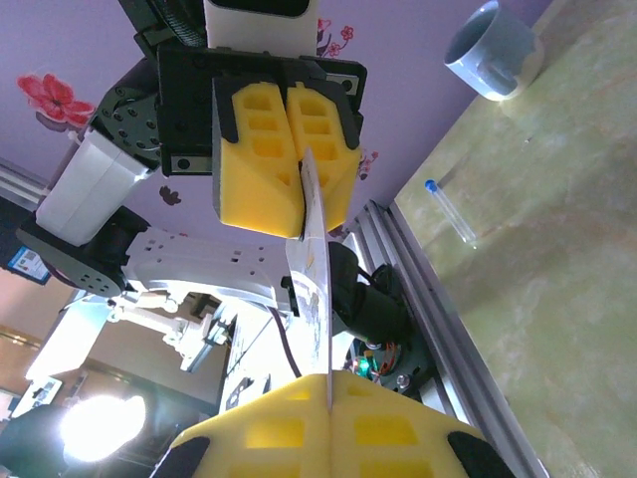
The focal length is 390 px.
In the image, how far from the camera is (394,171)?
0.722 metres

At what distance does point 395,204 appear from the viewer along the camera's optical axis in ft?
2.200

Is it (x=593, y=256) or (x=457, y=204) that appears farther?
(x=457, y=204)

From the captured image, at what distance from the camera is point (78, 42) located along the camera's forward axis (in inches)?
23.14

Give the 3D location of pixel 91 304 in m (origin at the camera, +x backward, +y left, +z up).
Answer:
(-0.888, 0.532, -0.149)

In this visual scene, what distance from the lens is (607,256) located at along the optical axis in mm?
292

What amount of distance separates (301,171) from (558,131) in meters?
0.376

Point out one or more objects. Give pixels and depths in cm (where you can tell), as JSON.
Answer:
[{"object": "clear tube", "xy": [450, 211]}, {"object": "thin pale credit card", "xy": [320, 280], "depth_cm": 11.2}]

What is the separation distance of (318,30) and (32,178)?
56.4 centimetres

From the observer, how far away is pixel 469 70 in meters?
0.469

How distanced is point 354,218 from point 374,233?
11.4 centimetres

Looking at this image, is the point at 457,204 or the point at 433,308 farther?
the point at 457,204

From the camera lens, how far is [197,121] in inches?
7.06

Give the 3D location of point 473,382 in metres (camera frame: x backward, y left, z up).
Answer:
(-0.347, -0.137, -0.129)

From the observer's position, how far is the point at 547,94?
0.444m

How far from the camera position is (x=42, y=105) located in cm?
62.9

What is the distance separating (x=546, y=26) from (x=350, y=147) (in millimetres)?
534

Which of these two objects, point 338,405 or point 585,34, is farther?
point 585,34
